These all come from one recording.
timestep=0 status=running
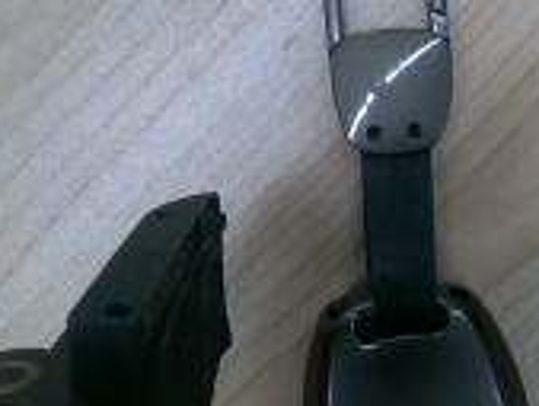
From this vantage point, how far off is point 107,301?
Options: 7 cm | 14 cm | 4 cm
7 cm
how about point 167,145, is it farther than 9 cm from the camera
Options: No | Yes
Yes
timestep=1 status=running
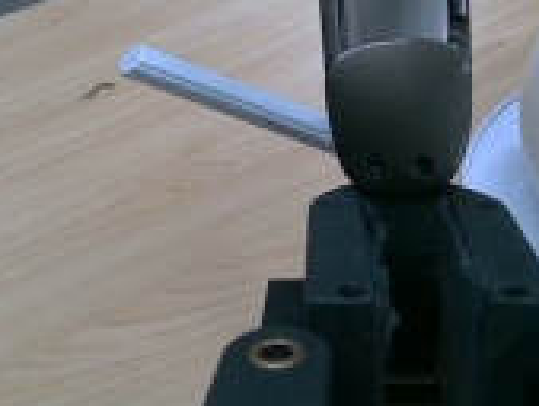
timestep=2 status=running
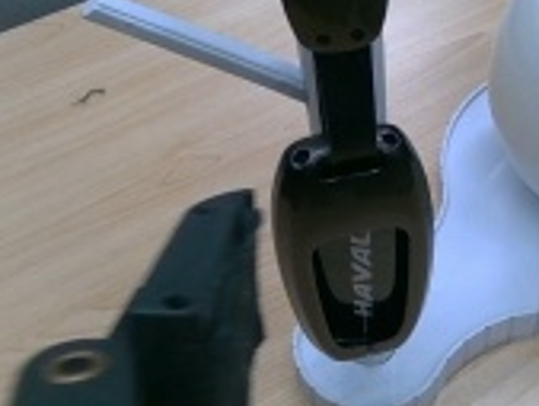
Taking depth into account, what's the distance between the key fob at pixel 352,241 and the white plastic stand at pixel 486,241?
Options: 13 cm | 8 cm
13 cm
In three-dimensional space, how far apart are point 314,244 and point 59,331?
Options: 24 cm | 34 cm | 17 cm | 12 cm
17 cm
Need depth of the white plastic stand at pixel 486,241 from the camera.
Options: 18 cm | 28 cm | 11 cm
28 cm
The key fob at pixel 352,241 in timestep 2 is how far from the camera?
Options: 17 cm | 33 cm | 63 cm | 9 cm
17 cm
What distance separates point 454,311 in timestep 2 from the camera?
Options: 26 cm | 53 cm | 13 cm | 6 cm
26 cm
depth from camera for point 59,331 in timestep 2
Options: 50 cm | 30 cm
30 cm
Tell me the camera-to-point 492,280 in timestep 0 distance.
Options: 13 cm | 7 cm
13 cm
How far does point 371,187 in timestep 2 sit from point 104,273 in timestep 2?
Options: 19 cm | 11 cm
19 cm
